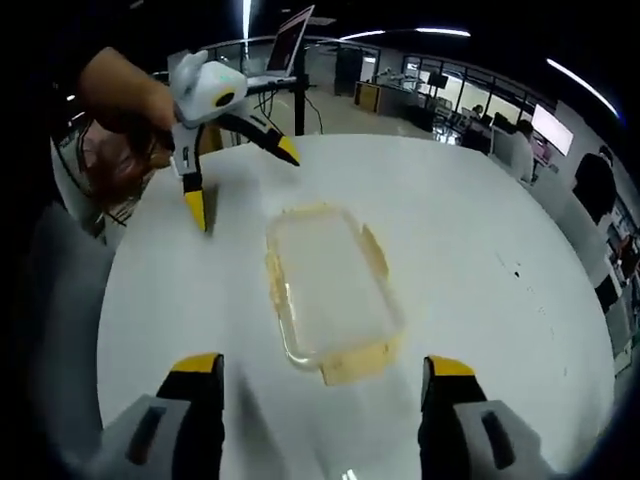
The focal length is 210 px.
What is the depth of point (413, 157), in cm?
44.4
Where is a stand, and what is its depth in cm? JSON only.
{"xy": [300, 106], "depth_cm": 61.1}
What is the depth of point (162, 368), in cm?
13.5
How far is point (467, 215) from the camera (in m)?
0.310
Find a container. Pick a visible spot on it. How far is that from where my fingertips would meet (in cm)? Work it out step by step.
Where the fingertips would meet: pixel (338, 342), depth ≈ 12.8 cm
Container: pixel (324, 285), depth ≈ 20.5 cm
Ahead = object depth − fingertip depth = 20.5 − 12.8 = 7.7 cm
Right of the fingertips ≈ -0.8 cm
Down from the fingertips ≈ -2.7 cm
Distance = √(ahead² + right² + down²) = √(7.7² + (-0.8)² + (-2.7)²) = 8.2 cm
